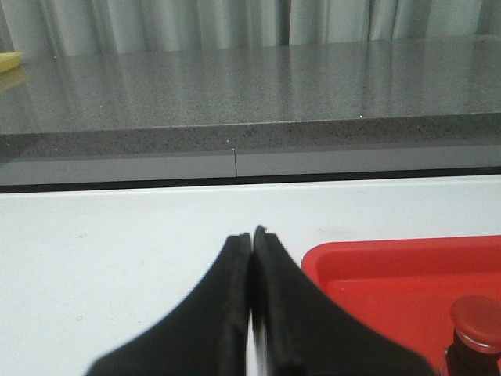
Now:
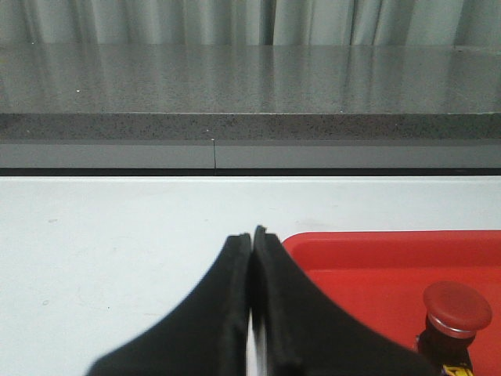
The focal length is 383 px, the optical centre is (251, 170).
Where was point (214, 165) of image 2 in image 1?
[236, 174]
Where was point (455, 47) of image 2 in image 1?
[477, 37]
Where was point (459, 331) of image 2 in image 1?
[488, 347]
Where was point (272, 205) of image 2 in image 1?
[294, 213]
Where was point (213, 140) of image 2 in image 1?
[233, 150]
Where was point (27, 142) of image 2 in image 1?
[56, 159]
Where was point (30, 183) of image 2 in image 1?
[61, 199]
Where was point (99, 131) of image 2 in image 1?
[123, 146]
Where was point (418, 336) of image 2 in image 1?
[446, 349]
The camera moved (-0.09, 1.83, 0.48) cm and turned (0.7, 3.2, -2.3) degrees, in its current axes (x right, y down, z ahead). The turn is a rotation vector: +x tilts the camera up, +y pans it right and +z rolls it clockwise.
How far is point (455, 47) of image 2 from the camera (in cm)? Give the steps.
In image 1: (477, 37)
Lens distortion: small
Without the rotation = (477, 37) rotated by (-0.7, -3.2, 2.3) degrees = (453, 55)
Disparity in y = 55 - 47 = 8 px, too small to triangulate
Estimated depth ≈ 103.1 cm
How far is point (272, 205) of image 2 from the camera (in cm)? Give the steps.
In image 1: (294, 213)
Lens distortion: small
Without the rotation = (294, 213) rotated by (-0.7, -3.2, 2.3) degrees = (271, 219)
Disparity in y = 219 - 205 = 14 px
Pixels from centre = 219 - 170 = 49 px
Depth = (focal length * move down - pixels from centre * move ahead) / disparity = (383 * 1.83 - 49 * 0.48) / 14 = (700.89 - 23.52) / 14 = 677.37 / 14 = 48.4 cm
